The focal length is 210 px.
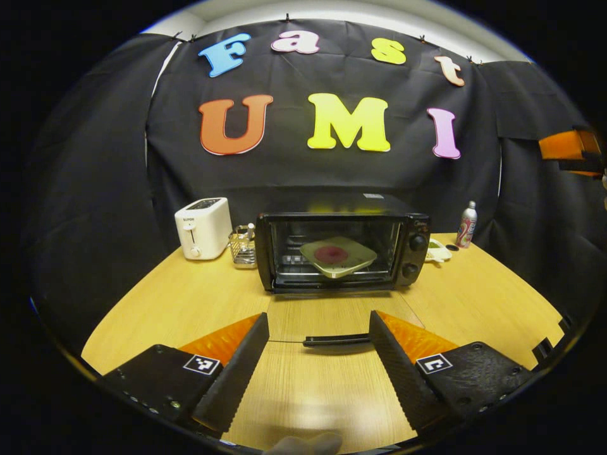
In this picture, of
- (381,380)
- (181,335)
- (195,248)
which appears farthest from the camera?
(195,248)

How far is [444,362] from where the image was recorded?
5.4 cm

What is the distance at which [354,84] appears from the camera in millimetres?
625

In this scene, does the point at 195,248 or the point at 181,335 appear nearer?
the point at 181,335

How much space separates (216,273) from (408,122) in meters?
0.947

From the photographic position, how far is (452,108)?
1.964 ft

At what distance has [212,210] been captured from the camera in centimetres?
50.2

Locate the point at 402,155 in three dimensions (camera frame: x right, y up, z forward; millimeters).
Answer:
(396, 341, 705)

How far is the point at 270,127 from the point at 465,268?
85.0 centimetres

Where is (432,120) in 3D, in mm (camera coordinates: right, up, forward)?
(562, 558, 647)

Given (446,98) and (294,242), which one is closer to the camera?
(294,242)

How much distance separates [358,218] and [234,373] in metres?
0.309

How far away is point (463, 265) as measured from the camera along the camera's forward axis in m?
0.446

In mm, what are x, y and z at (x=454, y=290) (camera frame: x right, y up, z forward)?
(349, -167, 352)

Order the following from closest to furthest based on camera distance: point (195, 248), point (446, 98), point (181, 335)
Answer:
1. point (181, 335)
2. point (195, 248)
3. point (446, 98)

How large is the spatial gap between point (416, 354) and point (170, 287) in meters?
0.499

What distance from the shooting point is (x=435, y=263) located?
47.1 cm

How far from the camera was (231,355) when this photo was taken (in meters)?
0.082

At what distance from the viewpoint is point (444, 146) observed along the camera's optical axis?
67.3cm

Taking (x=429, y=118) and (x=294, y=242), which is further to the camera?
(x=429, y=118)

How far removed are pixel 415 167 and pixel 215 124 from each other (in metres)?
0.837

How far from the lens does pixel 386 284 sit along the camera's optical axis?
1.226 ft

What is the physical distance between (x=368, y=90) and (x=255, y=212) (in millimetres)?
754
